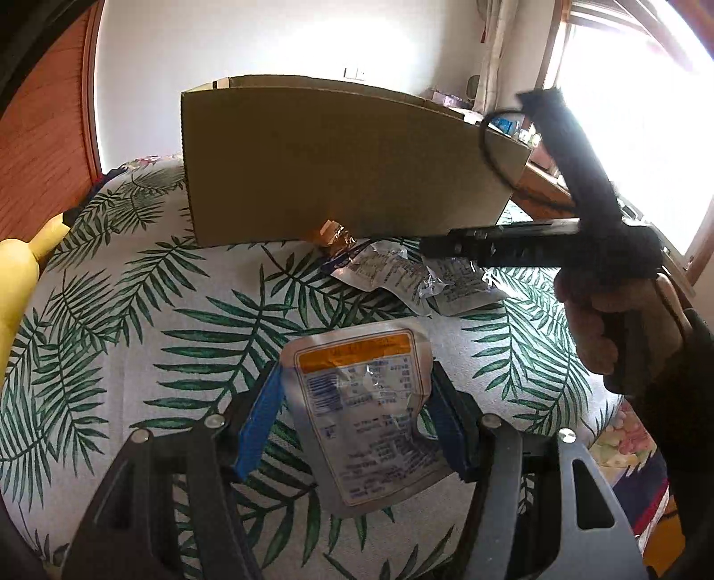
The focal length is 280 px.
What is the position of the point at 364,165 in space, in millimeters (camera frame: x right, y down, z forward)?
(7, -93, 181)

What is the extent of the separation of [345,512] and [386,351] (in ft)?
0.239

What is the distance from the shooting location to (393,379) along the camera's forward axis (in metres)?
0.109

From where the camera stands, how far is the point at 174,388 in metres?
0.116

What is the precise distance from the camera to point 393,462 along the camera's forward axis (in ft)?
0.312

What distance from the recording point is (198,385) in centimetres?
12.1

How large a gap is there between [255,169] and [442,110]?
12.12 inches

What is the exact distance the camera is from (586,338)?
5.31 inches

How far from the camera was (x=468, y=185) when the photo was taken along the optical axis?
22.1cm

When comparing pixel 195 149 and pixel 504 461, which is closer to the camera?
pixel 504 461

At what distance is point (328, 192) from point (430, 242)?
8.4cm

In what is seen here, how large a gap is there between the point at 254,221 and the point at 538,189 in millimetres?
1418

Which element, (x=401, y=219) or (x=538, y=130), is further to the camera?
(x=401, y=219)

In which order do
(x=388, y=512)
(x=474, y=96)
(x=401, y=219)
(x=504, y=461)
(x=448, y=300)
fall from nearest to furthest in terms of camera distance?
(x=504, y=461) < (x=388, y=512) < (x=448, y=300) < (x=401, y=219) < (x=474, y=96)

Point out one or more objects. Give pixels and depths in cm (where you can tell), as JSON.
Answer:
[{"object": "bright window", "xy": [633, 133]}, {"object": "palm-leaf cloth", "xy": [178, 321], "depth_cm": 14.3}, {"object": "orange label band", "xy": [355, 353]}, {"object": "open cardboard box", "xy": [338, 164], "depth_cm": 17.5}]

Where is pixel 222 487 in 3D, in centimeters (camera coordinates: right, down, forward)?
(-3.2, 4.6, 4.9)

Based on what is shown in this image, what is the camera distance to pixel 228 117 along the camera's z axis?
0.410 feet

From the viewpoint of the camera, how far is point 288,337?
6.11 inches
